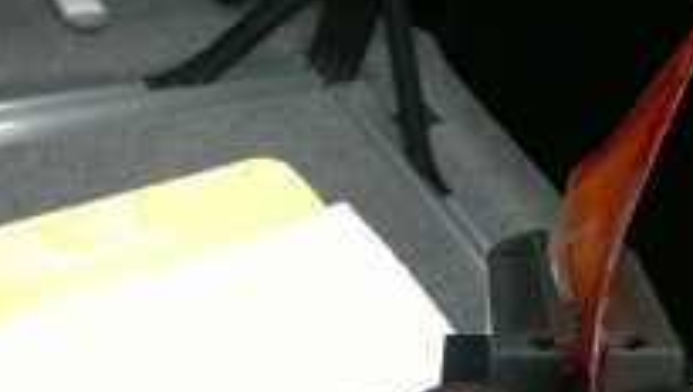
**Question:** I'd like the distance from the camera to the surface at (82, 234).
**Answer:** The depth is 17.7 in.

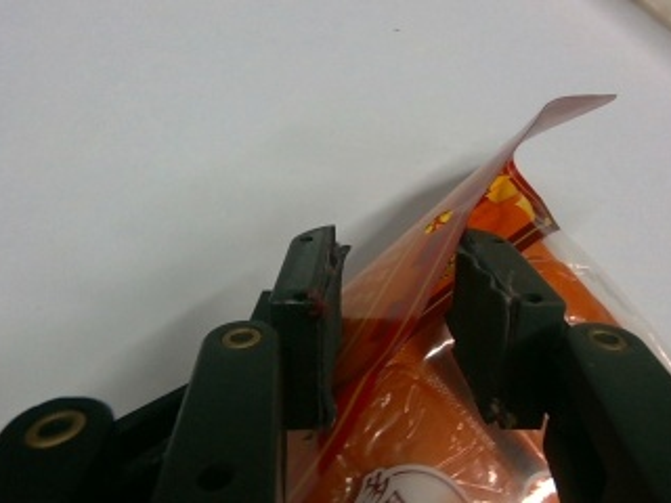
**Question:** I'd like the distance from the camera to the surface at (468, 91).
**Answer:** The depth is 9.0 in.

